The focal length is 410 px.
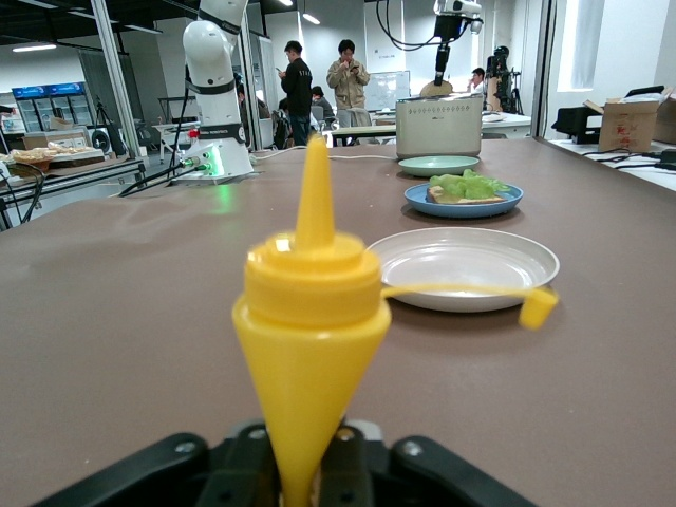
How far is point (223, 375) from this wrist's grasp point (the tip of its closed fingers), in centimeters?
16.5

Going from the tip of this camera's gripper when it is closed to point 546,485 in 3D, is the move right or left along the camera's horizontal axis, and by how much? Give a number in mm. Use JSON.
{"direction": "right", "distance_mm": 114}

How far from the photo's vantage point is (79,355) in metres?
0.34

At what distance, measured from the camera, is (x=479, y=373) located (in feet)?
0.95

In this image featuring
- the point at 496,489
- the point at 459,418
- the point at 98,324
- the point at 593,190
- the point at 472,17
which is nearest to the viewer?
the point at 496,489

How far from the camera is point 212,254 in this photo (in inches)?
22.33

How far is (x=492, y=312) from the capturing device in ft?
1.20

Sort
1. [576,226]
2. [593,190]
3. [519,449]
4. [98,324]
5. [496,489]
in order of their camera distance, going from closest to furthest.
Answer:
[496,489], [519,449], [98,324], [576,226], [593,190]

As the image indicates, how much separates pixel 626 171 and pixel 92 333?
1.06 meters

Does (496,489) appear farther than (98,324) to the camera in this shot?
No

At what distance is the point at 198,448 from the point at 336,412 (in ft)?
0.13

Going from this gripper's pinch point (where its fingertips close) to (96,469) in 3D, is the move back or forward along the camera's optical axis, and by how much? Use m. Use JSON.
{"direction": "forward", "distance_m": 0.068}

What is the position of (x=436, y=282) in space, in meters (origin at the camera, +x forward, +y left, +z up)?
(0.414, -0.097, -0.028)

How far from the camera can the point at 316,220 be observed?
103 millimetres

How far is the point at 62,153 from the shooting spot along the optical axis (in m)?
1.90

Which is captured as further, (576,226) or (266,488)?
(576,226)

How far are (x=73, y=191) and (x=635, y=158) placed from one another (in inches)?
76.10

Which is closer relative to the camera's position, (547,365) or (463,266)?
(547,365)

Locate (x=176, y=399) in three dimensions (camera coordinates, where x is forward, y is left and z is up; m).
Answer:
(0.284, 0.114, -0.101)

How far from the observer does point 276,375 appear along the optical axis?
10.2cm

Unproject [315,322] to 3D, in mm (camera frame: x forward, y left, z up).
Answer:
(99, 6, -16)

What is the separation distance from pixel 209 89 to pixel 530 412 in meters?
1.07

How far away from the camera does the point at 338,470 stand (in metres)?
0.10

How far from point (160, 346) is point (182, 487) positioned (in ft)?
0.89

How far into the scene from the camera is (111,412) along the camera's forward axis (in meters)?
0.28

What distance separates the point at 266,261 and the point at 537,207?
0.68 metres

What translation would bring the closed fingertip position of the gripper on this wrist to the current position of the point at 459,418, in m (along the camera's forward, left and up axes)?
(0.086, -0.084, -0.041)
